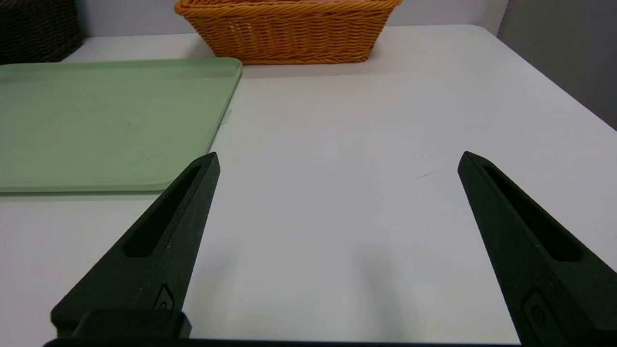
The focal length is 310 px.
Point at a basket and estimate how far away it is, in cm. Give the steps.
Position in the image: (262, 32)
Edges: (197, 32), (380, 32)
Apparent size = 380 - 197 = 183 px
Actual size: about 24.2 cm
Depth = focal length * actual size / apparent size = 310 * 24.2 / 183 = 41.0 cm
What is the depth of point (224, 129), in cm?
33.0
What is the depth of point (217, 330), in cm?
17.6
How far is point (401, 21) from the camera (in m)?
0.559
